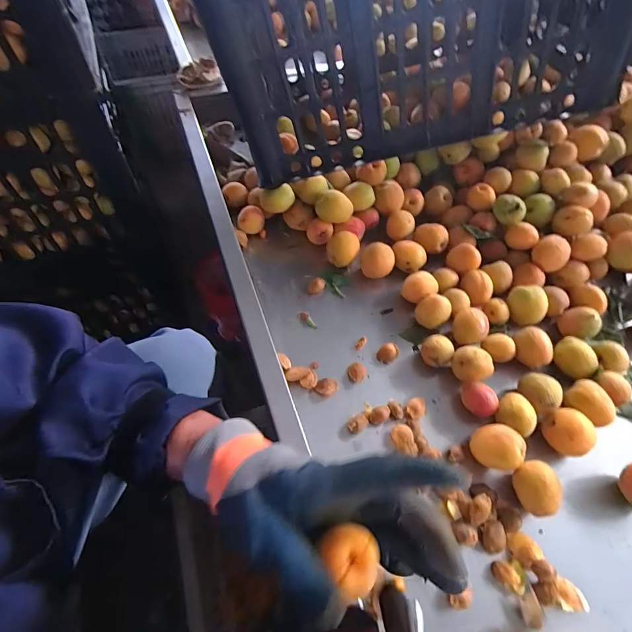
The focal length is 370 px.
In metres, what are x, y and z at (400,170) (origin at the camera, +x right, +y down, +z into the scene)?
(0.141, -0.242, 0.615)

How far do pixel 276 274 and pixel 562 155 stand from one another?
1.596 ft

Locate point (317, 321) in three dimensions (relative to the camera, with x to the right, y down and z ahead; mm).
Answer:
(2, 8, 503)

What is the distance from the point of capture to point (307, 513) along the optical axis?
0.228m

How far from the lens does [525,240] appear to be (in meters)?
0.543

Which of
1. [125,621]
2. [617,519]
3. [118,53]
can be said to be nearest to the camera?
[617,519]

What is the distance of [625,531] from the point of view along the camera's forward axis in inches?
15.36

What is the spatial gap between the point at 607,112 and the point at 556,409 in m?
0.533

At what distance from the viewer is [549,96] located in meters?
0.465

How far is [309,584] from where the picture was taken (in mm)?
208

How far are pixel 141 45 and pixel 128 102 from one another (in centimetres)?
22.2

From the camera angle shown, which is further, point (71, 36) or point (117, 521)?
point (117, 521)

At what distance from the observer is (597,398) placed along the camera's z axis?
0.424 meters

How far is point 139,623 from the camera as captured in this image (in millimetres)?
621

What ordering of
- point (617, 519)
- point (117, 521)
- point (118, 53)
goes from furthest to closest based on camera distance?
point (118, 53) > point (117, 521) > point (617, 519)

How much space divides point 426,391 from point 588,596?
0.783 ft

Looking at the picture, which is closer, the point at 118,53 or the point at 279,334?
the point at 279,334

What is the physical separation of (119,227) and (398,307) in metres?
0.478

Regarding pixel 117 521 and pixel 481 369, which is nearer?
pixel 481 369

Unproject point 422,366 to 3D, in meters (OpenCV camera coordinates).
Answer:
(0.141, 0.067, 0.488)

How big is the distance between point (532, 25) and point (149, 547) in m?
0.975

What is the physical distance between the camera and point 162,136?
3.553ft

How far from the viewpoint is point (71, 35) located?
403mm
